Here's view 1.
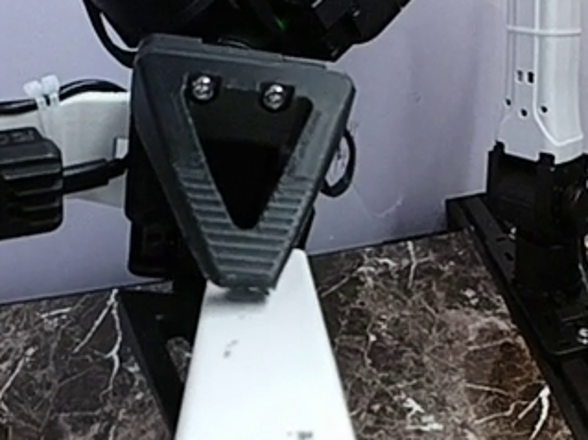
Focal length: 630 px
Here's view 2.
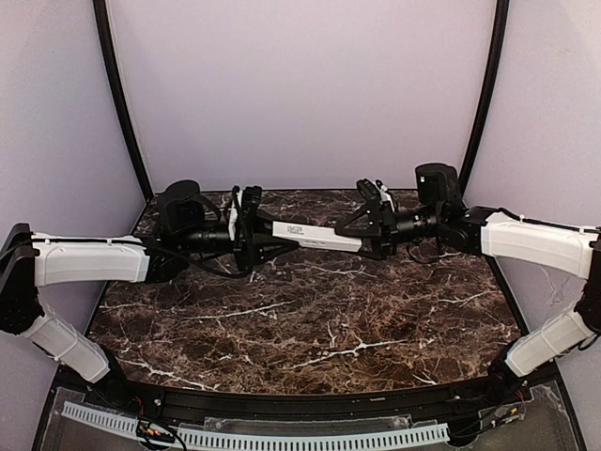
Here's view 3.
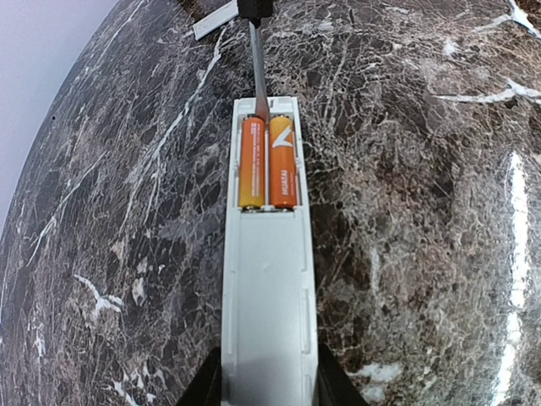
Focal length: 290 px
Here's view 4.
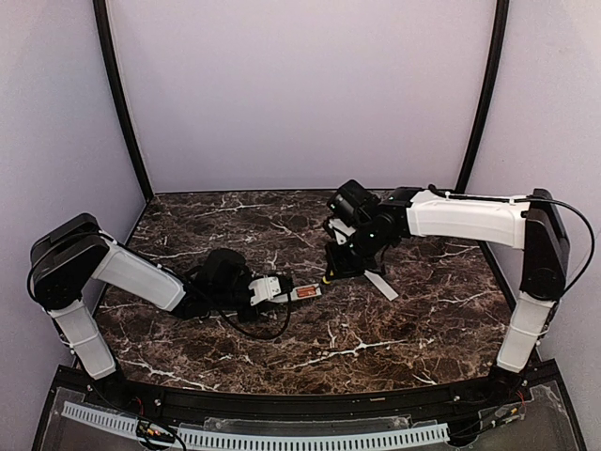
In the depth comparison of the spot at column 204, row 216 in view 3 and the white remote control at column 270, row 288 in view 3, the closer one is the white remote control at column 270, row 288 in view 3.
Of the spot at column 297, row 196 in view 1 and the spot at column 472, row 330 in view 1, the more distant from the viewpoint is the spot at column 472, row 330 in view 1.
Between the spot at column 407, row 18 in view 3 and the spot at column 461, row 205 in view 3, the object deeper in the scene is the spot at column 407, row 18 in view 3.
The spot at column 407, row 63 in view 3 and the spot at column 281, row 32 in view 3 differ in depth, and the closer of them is the spot at column 407, row 63 in view 3.
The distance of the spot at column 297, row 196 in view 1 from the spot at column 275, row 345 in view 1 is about 4.9 cm.
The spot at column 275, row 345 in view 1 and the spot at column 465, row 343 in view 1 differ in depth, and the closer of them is the spot at column 275, row 345 in view 1.
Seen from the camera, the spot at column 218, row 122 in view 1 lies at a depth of 18.3 cm.
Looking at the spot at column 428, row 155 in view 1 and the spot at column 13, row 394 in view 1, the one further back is the spot at column 428, row 155 in view 1.
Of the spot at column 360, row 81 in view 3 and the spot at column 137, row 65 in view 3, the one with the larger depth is the spot at column 137, row 65 in view 3.
